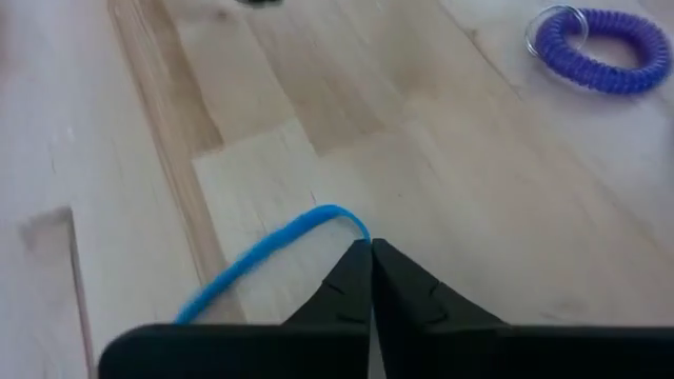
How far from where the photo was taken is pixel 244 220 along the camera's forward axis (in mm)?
117

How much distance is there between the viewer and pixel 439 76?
0.478ft

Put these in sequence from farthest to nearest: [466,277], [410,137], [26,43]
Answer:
[26,43], [410,137], [466,277]

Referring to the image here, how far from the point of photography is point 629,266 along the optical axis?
0.11 m

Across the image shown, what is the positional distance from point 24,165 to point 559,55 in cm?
21.6

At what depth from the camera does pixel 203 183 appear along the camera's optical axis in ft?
0.40

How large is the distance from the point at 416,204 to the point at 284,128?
0.06 m

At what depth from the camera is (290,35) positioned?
0.16m

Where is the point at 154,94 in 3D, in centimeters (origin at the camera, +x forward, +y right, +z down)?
(14.0, -7.7, -4.1)

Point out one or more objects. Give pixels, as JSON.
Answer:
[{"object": "blue band", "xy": [259, 248]}]

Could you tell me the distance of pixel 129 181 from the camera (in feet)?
0.40

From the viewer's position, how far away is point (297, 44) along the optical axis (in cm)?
15.3

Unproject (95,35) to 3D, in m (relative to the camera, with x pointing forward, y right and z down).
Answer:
(0.155, -0.113, -0.073)

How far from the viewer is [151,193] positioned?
12.1 centimetres

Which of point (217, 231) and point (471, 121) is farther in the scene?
point (471, 121)

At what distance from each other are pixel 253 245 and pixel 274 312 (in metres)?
0.02

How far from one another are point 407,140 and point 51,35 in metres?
0.17

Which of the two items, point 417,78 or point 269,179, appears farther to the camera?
point 417,78
